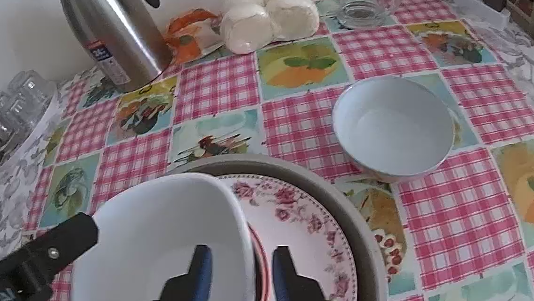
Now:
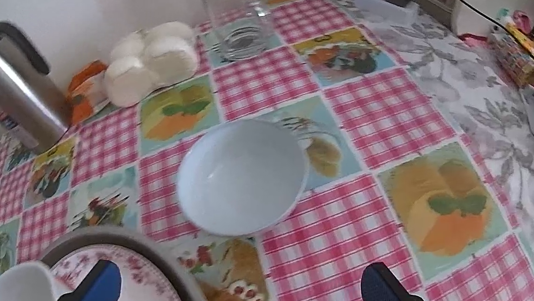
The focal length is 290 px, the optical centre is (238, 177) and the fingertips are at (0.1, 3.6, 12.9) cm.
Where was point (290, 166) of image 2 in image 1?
[435, 126]
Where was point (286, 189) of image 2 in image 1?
[436, 145]
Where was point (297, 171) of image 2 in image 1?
[444, 128]
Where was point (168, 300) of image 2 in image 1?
[326, 237]
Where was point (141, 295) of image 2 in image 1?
[285, 233]
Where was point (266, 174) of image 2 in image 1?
[410, 129]
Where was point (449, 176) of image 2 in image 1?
out of view
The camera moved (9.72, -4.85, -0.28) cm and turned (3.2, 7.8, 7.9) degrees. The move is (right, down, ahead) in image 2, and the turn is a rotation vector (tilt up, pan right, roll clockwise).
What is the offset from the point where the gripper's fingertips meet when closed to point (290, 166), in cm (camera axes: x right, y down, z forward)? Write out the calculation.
In image 1: (435, 126)
Lens distortion: too large to triangulate
Depth by eye: about 24.7 cm
Right of the camera = (x - centre x) * depth / focal length = (290 - 238) * 24.7 / 290 = 4.4 cm
Down from the camera = (y - centre y) * depth / focal length = (166 - 177) * 24.7 / 290 = -0.9 cm
From the fingertips = (right, down, depth) - fingertips = (4.4, -0.9, 24.7) - (0.1, 3.6, 12.9) = (4.3, -4.5, 11.8) cm
Would closing now pinch that exact spot? no
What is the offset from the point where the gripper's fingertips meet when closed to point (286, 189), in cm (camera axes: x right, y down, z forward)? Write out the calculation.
In image 1: (436, 145)
Lens distortion: too large to triangulate
Depth by eye: about 24.3 cm
Right of the camera = (x - centre x) * depth / focal length = (286 - 238) * 24.3 / 290 = 4.0 cm
Down from the camera = (y - centre y) * depth / focal length = (189 - 177) * 24.3 / 290 = 1.0 cm
From the fingertips = (right, down, depth) - fingertips = (4.0, 1.0, 24.3) - (0.1, 3.6, 12.9) = (3.9, -2.6, 11.4) cm
Would closing now pinch that exact spot? no
